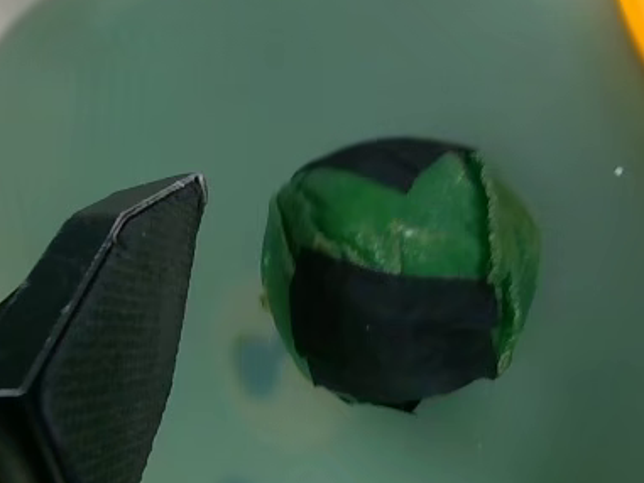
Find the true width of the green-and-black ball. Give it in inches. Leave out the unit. 2.4
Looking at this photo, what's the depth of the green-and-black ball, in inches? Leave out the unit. 5.0
